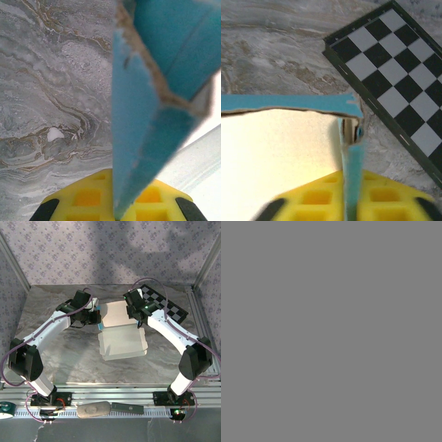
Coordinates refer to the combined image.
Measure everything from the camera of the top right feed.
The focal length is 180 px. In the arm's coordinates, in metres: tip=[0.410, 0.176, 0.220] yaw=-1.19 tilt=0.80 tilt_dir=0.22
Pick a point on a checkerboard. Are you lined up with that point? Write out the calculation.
Checkerboard: at (417, 87)
Spot straight below the gripper: (330, 177)
Error right in the picture ≈ 0.146 m
Error up in the picture ≈ 0.144 m
Picture right, in the arm's axes = (cos(yaw), sin(yaw)) = (cos(-1.19), sin(-1.19)) = (0.372, -0.928)
Picture up, in the arm's axes = (-sin(yaw), cos(yaw)) = (0.928, 0.372)
Move = error right × picture right + error up × picture up = 0.146 × (0.372, -0.928) + 0.144 × (0.928, 0.372) = (0.188, -0.082) m
Target = tip + move = (0.410, 0.176) + (0.188, -0.082) = (0.598, 0.094) m
Distance to move = √(0.188² + (-0.082)²) = 0.205 m
Lined up (within 0.02 m)? 0.205 ≥ 0.02, so no
